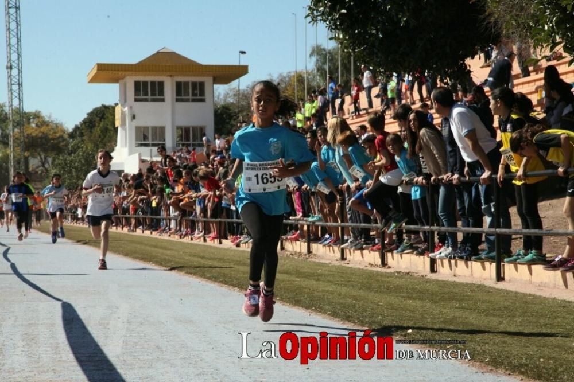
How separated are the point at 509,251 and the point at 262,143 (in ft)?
14.8

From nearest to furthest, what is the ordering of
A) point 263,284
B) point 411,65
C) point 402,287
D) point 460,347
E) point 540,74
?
1. point 460,347
2. point 263,284
3. point 402,287
4. point 411,65
5. point 540,74

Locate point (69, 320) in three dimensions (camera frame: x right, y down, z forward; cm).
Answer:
(-194, 116, 869)

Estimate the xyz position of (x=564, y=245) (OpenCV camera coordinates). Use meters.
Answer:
(4.31, 0.85, 15.09)

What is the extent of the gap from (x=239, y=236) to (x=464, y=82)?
21.2 feet

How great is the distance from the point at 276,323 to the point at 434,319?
139 centimetres

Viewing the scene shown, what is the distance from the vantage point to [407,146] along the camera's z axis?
46.7 feet

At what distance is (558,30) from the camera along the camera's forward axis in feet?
33.6

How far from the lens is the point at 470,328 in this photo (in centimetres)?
796

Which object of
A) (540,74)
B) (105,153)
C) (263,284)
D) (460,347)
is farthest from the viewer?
(540,74)

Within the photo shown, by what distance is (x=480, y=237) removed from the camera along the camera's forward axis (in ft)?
41.0

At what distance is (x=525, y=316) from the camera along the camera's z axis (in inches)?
340

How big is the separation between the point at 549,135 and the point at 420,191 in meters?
3.91

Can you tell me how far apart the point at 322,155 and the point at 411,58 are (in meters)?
5.10

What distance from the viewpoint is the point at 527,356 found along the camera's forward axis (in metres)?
6.54

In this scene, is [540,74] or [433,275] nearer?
[433,275]

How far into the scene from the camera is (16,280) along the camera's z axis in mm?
13586

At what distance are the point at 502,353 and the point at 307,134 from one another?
41.9ft

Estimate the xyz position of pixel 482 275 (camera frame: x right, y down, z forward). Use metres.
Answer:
(2.45, 1.05, 12.18)

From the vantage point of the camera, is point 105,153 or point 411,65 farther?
point 411,65

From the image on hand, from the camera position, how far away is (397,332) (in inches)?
303

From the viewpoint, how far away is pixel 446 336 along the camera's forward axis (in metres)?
7.47

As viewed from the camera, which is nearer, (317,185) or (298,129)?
(317,185)
